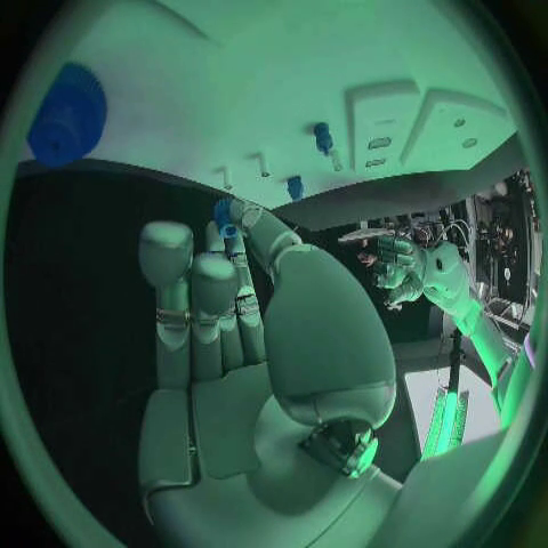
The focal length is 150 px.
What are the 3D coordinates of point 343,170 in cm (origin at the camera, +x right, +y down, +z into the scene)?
(9.5, -10.8, 17.1)

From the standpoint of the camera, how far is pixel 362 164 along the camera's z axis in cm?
14.2

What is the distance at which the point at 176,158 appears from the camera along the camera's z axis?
0.106 meters

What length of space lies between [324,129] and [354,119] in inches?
0.99

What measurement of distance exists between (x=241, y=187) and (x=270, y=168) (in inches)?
1.91

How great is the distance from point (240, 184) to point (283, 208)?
139mm

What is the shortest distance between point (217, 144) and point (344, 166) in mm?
147

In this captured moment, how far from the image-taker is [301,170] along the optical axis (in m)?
0.168

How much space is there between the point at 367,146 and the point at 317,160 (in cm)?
5.5

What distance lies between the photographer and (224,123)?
0.087 m

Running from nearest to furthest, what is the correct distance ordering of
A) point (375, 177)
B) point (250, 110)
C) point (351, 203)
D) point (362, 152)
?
point (250, 110)
point (362, 152)
point (375, 177)
point (351, 203)

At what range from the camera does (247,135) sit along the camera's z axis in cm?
10.4

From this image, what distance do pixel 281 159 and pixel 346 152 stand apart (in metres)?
0.071

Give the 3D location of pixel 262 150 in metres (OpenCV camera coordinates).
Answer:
(-0.008, -0.092, 0.125)

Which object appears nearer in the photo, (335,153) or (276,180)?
(335,153)

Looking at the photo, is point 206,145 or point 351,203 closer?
point 206,145

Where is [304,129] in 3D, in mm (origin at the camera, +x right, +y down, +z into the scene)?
(28, -94, 103)

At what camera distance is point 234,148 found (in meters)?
0.116

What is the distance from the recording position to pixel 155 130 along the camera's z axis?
0.233 feet

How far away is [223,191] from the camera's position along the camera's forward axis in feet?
0.613

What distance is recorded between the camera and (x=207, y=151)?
110 millimetres

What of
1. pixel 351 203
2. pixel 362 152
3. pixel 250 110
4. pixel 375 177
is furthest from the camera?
pixel 351 203

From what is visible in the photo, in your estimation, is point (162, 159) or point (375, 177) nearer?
point (162, 159)
